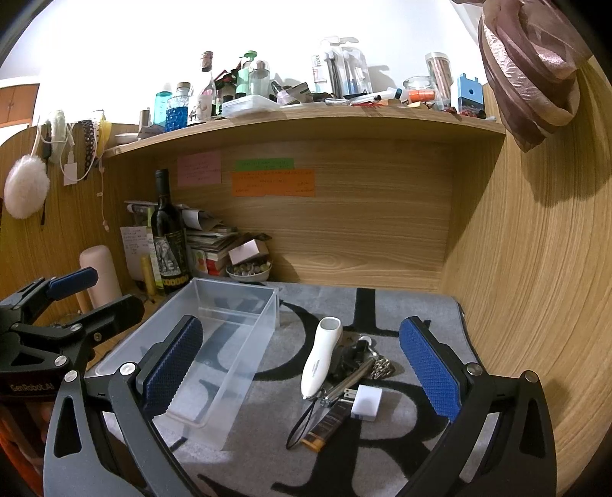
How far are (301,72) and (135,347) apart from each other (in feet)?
2.046

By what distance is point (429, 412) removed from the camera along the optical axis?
0.691ft

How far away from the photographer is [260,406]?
0.245 meters

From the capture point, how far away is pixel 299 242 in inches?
22.42

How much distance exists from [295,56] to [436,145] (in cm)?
39.0

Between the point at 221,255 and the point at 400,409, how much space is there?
0.460 meters

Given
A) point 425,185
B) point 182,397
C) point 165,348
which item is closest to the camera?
point 165,348

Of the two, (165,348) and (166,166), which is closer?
(165,348)

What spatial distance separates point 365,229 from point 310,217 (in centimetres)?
12.8

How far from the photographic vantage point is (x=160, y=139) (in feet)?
1.072

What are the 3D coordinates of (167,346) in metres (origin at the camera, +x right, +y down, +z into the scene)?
(-0.053, 0.037, 0.080)

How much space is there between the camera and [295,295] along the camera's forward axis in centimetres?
50.0

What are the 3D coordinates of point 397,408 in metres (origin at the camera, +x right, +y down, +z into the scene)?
(0.120, 0.190, 0.227)

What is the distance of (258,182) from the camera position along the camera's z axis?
543 mm

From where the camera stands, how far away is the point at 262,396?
0.261m

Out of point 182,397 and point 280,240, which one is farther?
point 280,240

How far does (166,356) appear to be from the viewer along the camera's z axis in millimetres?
75

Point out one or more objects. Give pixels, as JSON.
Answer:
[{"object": "grey lettered mat", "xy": [402, 314]}]
